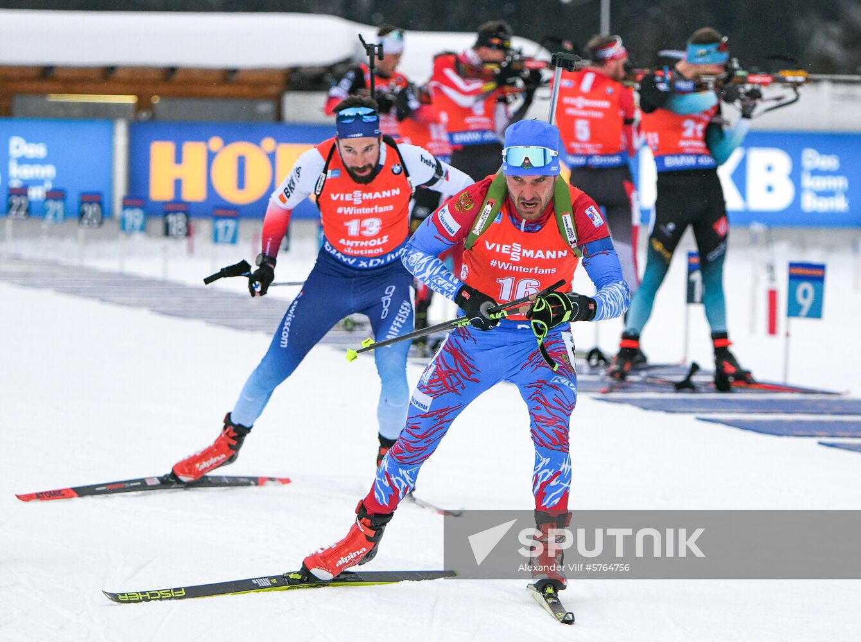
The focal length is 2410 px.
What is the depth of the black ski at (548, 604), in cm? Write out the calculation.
Endpoints: (531, 583), (568, 624)
Actual span ≈ 19.4 cm
Span in the image = √((568 - 531)² + (624 - 583)²) = 55 px
Depth = focal length × actual span / span in the image = 2410 × 19.4 / 55 = 850.1 cm
